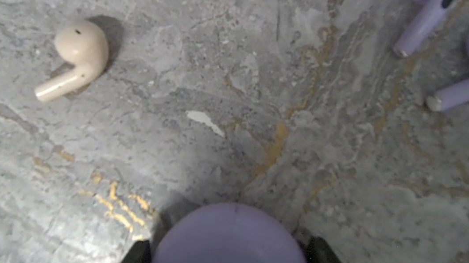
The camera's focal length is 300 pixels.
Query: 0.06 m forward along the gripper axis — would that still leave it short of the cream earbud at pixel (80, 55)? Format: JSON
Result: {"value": false}
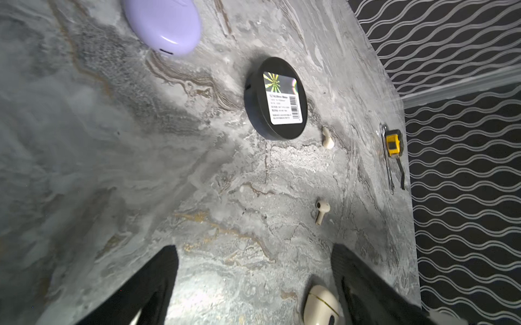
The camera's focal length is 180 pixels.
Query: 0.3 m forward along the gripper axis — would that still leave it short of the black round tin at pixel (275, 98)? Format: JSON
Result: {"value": false}
